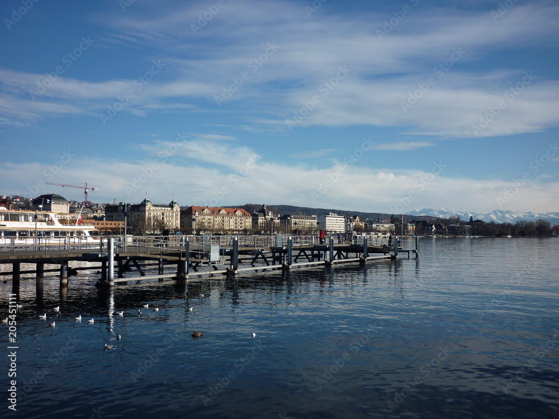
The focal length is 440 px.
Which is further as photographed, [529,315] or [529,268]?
[529,268]

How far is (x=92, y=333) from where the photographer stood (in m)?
19.6

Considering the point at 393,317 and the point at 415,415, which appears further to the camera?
the point at 393,317

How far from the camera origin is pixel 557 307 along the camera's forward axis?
26.5 m

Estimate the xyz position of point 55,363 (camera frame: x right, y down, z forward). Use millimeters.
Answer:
(-7772, 5352, 15312)

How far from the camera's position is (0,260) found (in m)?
28.3

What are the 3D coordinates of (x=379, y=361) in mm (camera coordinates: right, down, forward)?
(3624, 5481, 15969)

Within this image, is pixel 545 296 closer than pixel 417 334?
No

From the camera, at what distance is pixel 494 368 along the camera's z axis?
15.3 meters

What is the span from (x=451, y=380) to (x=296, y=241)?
43.4 metres

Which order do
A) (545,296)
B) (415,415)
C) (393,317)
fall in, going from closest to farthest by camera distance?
(415,415) → (393,317) → (545,296)

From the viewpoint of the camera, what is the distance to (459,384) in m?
13.9

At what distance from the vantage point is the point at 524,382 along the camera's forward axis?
14.1m

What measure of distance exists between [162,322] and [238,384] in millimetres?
9303

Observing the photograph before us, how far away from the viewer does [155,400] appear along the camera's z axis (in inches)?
490

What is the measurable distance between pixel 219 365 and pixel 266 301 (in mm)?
13375

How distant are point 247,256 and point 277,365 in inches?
1905

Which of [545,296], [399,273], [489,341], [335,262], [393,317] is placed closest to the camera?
[489,341]

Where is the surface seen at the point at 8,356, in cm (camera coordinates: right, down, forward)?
(-982, 533, 1600)

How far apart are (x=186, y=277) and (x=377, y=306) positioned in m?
18.5

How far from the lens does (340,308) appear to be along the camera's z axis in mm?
26438

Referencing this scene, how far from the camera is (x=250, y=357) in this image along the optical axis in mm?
16359

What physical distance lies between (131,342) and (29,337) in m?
4.61
